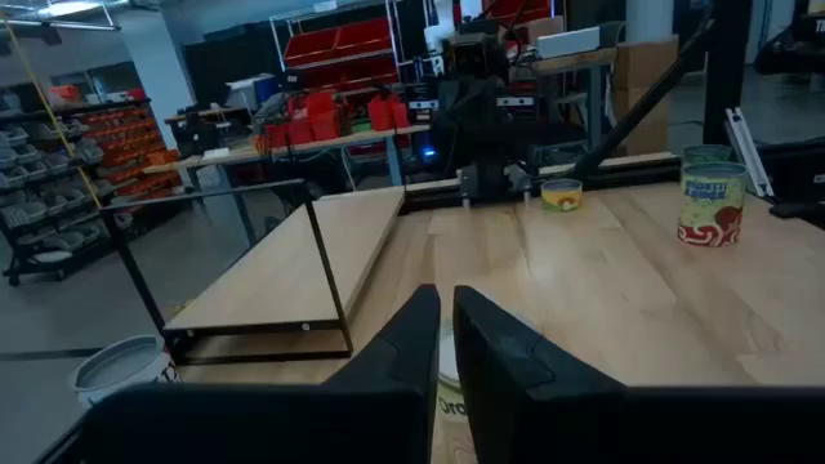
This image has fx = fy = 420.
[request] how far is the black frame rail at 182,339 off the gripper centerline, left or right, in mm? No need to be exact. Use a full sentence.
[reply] The side-to-side move that centers the gripper on the black frame rail at 182,339 is 257 millimeters to the left.
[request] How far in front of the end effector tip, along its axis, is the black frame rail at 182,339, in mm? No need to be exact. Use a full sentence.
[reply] Moving straight along its axis, the tool tip reaches the level of the black frame rail at 182,339 after 276 millimeters.
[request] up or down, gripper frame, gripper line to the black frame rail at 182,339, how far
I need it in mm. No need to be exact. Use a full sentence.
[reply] In end-effector coordinates, the vertical delta from the gripper's pointing axis to the black frame rail at 182,339 is 197 millimeters down.
